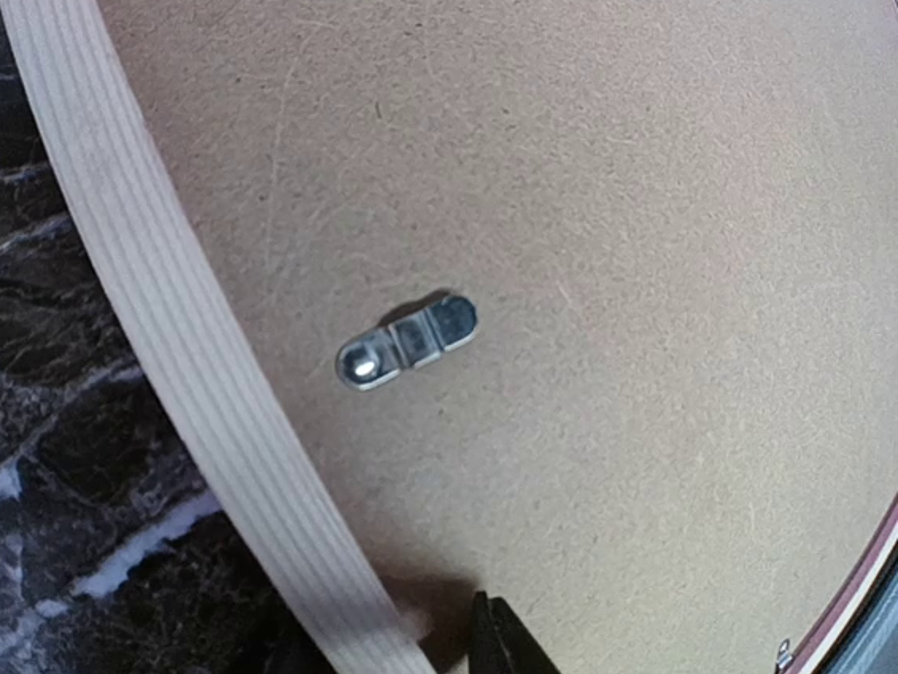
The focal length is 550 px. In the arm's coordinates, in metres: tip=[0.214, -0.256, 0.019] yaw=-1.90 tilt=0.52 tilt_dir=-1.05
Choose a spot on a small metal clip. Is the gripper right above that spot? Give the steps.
Small metal clip: pixel (412, 340)
Going straight down, the gripper lands at: (388, 624)
Gap right in the image ≈ 0.007 m
Gap up in the image ≈ 0.053 m
Image right, in the arm's axes = (cos(yaw), sin(yaw)) = (cos(-1.90), sin(-1.90)) = (-0.323, -0.946)
Image up, in the arm's axes = (-sin(yaw), cos(yaw)) = (0.946, -0.323)
Move = gap right * image right + gap up * image up = 0.007 * (-0.323, -0.946) + 0.053 * (0.946, -0.323) = (0.048, -0.024) m
New position = tip + move = (0.214, -0.256) + (0.048, -0.024) = (0.262, -0.280) m
Distance to move = sqrt(0.048^2 + (-0.024)^2) = 0.054 m
Lined up (within 0.02 m)? 0.054 >= 0.02, so no
